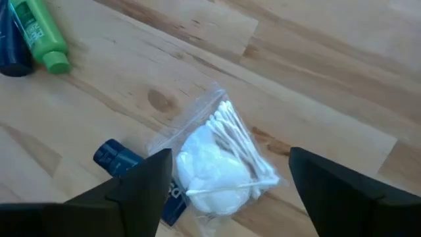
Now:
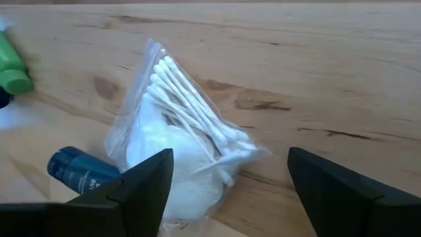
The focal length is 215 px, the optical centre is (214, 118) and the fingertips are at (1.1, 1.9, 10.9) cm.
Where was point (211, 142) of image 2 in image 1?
[251, 168]
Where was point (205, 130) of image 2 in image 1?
[250, 161]
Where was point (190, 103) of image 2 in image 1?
[242, 140]
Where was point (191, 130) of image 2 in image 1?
[239, 158]
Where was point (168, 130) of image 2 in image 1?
[223, 154]
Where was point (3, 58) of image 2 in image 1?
[53, 40]
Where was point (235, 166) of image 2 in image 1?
[266, 188]
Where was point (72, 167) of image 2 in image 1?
[118, 159]
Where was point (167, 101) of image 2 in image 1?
[226, 134]
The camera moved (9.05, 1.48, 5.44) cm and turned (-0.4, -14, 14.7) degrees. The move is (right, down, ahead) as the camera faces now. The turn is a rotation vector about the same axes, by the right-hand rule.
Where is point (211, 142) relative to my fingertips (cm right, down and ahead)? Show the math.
In image 1: (251, 168)
Lens distortion: small
Without the rotation = (251, 168) rotated by (0.4, 14, -14.7) degrees = (321, 152)
Parallax in x = 321 - 211 = 110 px
Pixels from centre = 321 - 214 = 107 px
Depth = (focal length * move right - pixels from centre * move ahead) / parallax = (215 * 9.05 - 107 * 5.44) / 110 = (1945.75 - 582.08) / 110 = 1363.67 / 110 = 12.4 cm
Right of the camera = (x - centre x) * depth / focal length = (211 - 214) * 12.4 / 215 = -0.2 cm
Down from the camera = (y - centre y) * depth / focal length = (142 - 118) * 12.4 / 215 = 1.4 cm
From the fingertips = (right, down, depth) - fingertips = (-0.2, 1.4, 12.4) - (1.1, 1.9, 10.9) = (-1.3, -0.5, 1.5) cm
Between the fingers? no
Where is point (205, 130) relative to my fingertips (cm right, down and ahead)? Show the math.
In image 1: (250, 161)
Lens distortion: small
Without the rotation = (250, 161) rotated by (0.4, 14, -14.7) degrees = (318, 144)
Parallax in x = 318 - 205 = 113 px
Pixels from centre = 318 - 214 = 104 px
Depth = (focal length * move right - pixels from centre * move ahead) / parallax = (215 * 9.05 - 104 * 5.44) / 113 = (1945.75 - 565.76) / 113 = 1379.99 / 113 = 12.2 cm
Right of the camera = (x - centre x) * depth / focal length = (205 - 214) * 12.2 / 215 = -0.5 cm
Down from the camera = (y - centre y) * depth / focal length = (130 - 118) * 12.2 / 215 = 0.7 cm
From the fingertips = (right, down, depth) - fingertips = (-0.5, 0.7, 12.2) - (1.1, 1.9, 10.9) = (-1.6, -1.2, 1.3) cm
Between the fingers? no
